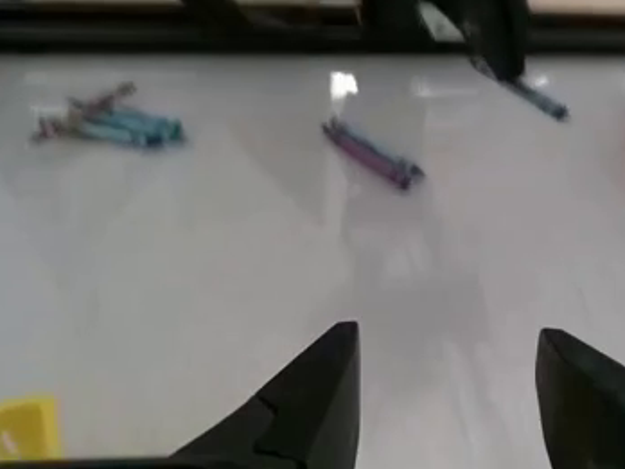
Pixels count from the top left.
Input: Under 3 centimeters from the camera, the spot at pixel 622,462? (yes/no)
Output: no
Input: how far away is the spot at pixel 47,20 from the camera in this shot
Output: 56.7 centimeters
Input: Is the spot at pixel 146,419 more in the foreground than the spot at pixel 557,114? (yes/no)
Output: yes
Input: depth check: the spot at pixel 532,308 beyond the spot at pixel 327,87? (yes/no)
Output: no
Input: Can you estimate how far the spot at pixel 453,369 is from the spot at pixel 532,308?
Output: 6.9 centimeters
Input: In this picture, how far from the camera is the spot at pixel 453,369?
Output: 31.0 centimeters
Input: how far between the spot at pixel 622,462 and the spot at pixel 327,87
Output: 48.2 centimeters
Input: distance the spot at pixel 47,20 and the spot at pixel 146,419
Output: 42.0 centimeters
